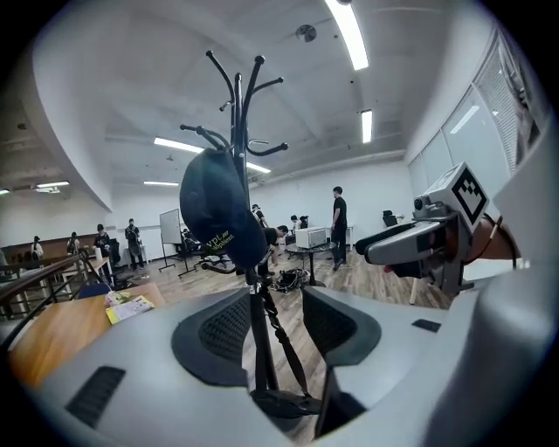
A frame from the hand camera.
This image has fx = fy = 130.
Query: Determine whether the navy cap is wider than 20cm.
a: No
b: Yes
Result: a: No
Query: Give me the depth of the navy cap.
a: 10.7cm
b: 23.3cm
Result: b: 23.3cm
